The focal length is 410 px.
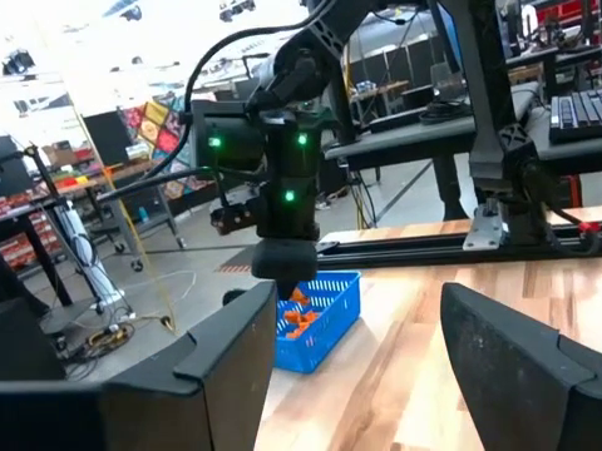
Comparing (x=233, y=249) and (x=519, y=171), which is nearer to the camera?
(x=519, y=171)

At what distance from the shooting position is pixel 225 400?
0.07 metres

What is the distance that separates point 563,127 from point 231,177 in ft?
2.30

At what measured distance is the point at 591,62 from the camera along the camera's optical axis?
3.27 meters

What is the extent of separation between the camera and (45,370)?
233.4cm

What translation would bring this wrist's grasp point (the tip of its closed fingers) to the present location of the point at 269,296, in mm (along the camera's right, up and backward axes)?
(-24, 3, 13)

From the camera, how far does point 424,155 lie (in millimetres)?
923

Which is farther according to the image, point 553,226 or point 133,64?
point 133,64

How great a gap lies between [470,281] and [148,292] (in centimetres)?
338.6

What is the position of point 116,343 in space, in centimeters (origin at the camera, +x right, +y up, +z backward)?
(-120.9, -77.7, -271.2)

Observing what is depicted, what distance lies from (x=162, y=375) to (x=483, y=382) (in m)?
0.06

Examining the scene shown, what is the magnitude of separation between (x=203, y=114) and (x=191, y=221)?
213.12 inches

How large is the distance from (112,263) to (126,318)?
74.83 inches

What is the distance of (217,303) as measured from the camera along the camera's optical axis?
2851 mm

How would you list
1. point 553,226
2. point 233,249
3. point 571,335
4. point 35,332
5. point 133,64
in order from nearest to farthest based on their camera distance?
point 571,335 < point 553,226 < point 35,332 < point 233,249 < point 133,64

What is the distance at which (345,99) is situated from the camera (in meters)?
1.03

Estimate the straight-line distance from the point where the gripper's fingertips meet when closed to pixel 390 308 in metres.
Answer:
0.44

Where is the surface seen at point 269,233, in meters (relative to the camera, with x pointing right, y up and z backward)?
(-0.032, -0.008, -0.424)

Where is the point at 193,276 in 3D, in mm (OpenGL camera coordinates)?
(-918, -437, -3551)

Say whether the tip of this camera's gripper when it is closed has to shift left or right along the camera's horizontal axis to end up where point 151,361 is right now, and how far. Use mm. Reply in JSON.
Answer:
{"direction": "left", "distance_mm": 40}

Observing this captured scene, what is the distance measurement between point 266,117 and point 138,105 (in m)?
5.13

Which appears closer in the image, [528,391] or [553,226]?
[528,391]

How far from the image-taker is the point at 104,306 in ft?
10.88

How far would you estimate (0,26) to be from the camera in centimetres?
404.6

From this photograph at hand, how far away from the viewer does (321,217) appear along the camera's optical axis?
387.1 centimetres

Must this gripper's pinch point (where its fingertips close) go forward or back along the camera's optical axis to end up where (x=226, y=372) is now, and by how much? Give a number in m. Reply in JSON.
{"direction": "back", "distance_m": 0.042}

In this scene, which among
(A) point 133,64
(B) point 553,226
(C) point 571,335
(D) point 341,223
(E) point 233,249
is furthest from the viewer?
(A) point 133,64
